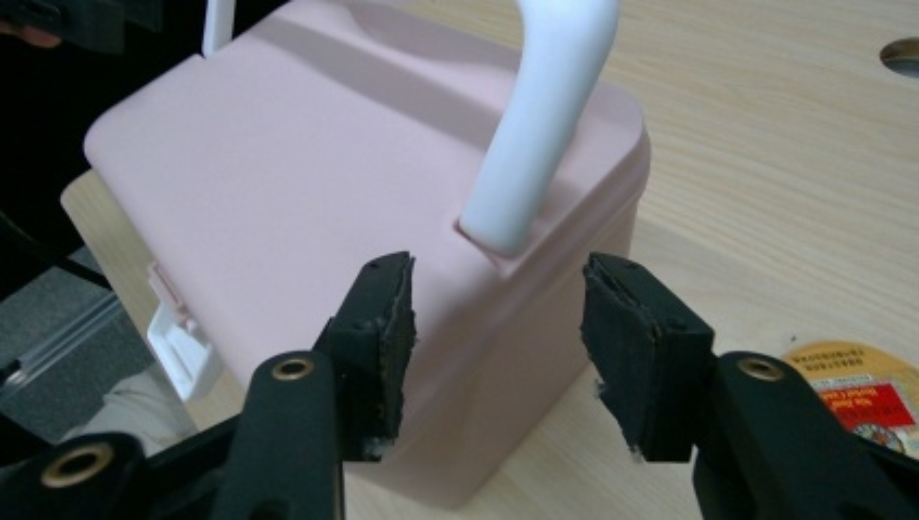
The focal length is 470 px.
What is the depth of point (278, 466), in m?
0.051
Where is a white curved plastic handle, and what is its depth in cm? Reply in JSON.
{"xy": [568, 27], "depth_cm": 10.6}
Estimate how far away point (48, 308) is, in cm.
123.6
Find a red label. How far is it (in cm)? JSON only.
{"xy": [863, 406], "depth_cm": 20.0}
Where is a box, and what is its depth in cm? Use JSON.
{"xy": [285, 159], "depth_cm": 17.4}
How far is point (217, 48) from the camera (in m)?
0.225
